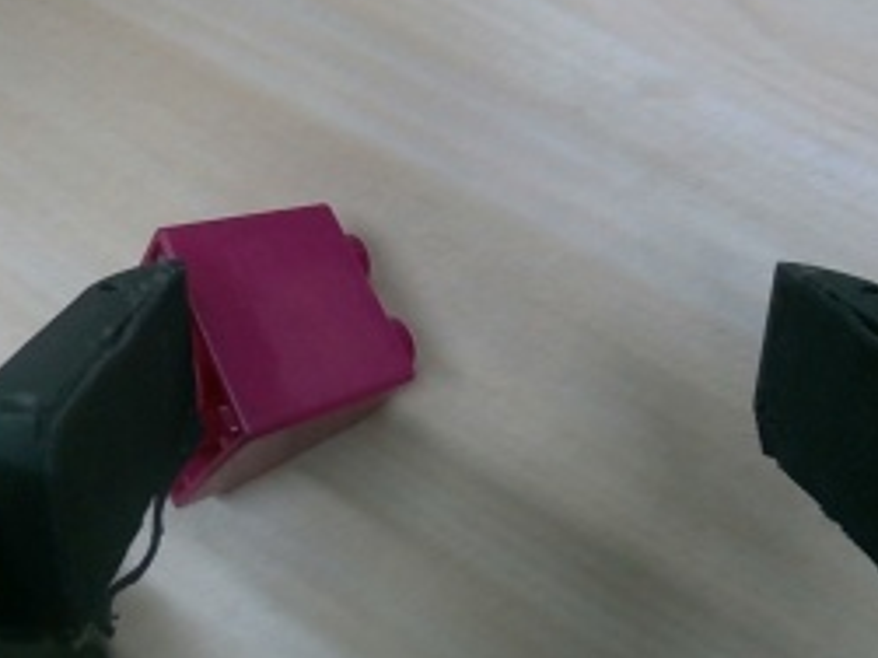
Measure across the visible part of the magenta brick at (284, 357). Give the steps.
Actual span ≈ 3.6 cm
Endpoints: (264, 215), (298, 451)
Apparent span = sqrt((298 - 264)^2 + (451 - 215)^2) = 238 px
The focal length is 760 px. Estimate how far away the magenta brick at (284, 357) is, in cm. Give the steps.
Depth = focal length * actual span / apparent span = 760 * 3.6 / 238 = 11.5 cm
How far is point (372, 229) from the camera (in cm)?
13.3
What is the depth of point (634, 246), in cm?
12.6
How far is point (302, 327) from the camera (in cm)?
11.4
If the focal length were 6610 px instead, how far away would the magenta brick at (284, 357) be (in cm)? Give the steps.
Depth = focal length * actual span / apparent span = 6610 * 3.6 / 238 = 100.0 cm
